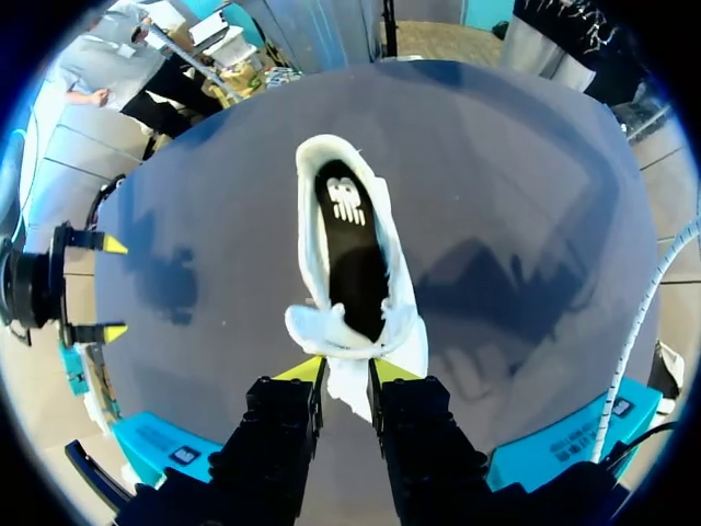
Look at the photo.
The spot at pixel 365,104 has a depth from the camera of 0.280 m.
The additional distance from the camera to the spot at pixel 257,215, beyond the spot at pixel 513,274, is 0.063 m.
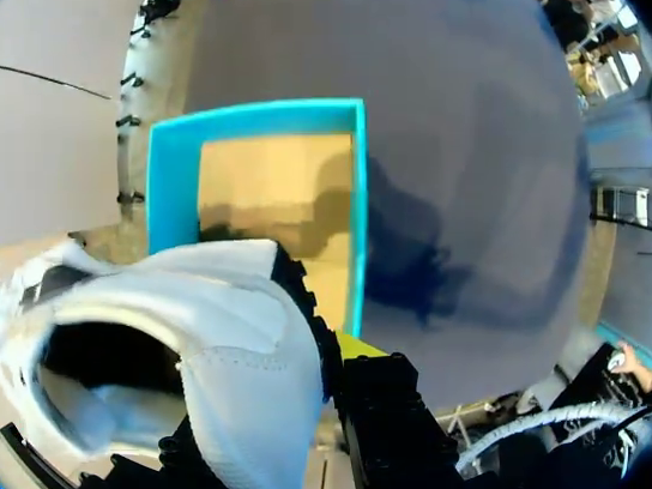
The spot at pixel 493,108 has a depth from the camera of 0.366 m.
